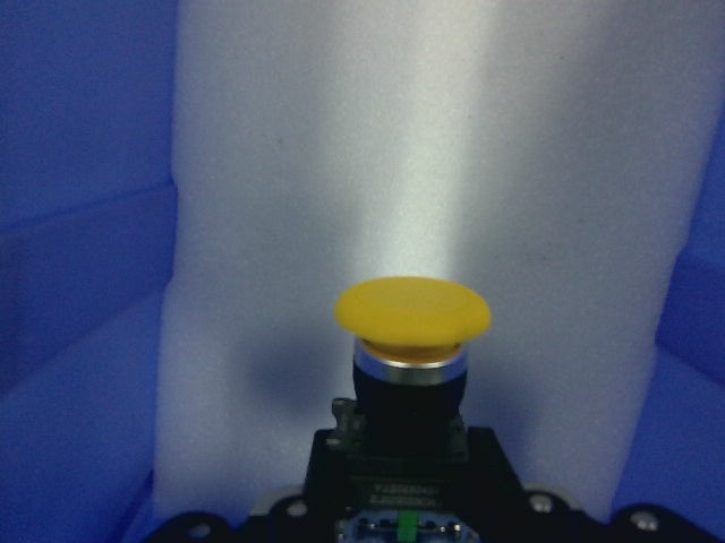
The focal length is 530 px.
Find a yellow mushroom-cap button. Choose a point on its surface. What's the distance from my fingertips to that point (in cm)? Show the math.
Where the fingertips would meet: at (403, 460), depth ≈ 16.0 cm
Yellow mushroom-cap button: at (403, 311), depth ≈ 14.2 cm
Forward = object depth − fingertip depth = 14.2 − 16.0 = -1.8 cm
Right of the fingertips ≈ -0.1 cm
Down from the fingertips ≈ -4.7 cm
Straight-line distance = √(forward² + right² + down²) = √((-1.8)² + (-0.1)² + (-4.7)²) = 5.0 cm
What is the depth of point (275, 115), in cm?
17.0
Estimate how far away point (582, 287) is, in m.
0.184
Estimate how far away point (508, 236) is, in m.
0.180
